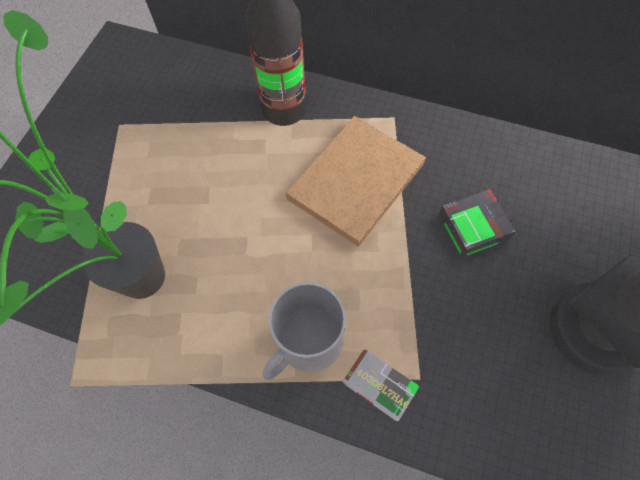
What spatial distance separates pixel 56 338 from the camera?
133.1 cm

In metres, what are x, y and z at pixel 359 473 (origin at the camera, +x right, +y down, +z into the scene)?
(0.094, 0.559, 1.180)

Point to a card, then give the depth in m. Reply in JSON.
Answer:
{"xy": [380, 385], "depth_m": 0.645}

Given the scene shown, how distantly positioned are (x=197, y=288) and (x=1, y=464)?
36.03 inches

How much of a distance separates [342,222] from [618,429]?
444 mm

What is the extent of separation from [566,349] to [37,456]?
122.5cm

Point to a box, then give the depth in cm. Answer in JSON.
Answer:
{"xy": [355, 180], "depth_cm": 75.3}

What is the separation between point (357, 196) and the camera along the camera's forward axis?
74.1 centimetres

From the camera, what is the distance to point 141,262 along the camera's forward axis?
633mm

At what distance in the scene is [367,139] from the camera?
0.78 meters

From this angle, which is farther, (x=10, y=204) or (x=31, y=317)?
(x=10, y=204)

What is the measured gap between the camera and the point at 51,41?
5.864 ft

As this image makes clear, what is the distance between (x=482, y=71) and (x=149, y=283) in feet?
2.28

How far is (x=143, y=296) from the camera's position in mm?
690

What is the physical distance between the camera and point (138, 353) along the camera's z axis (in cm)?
67.0

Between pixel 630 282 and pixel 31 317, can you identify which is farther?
pixel 31 317

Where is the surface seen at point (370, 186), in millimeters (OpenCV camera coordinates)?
(77, -81, 748)

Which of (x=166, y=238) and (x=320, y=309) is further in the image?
(x=166, y=238)

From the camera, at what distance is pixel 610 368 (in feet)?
2.03
